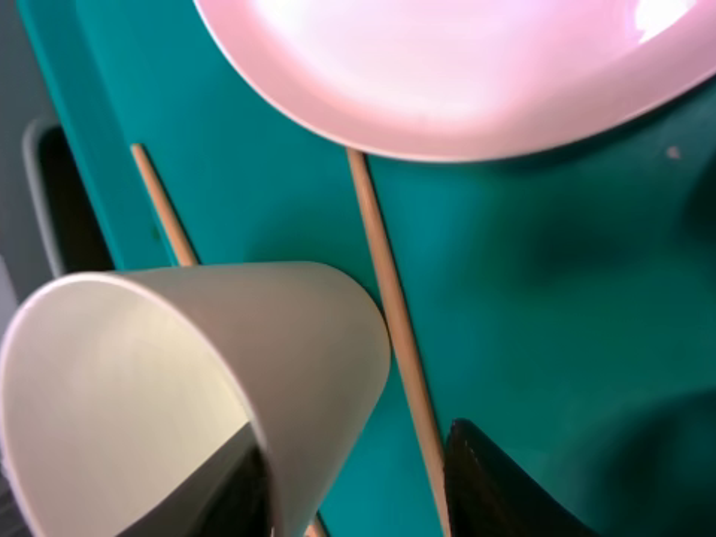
What's the distance to the spot at 297,312 from the camera position (mm)?
=> About 110 millimetres
Find the depth of the spot at 233,190. In mm, please.
=> About 177 millimetres
How far from the camera would you say the spot at 412,26 is (mm)?
=> About 137 millimetres
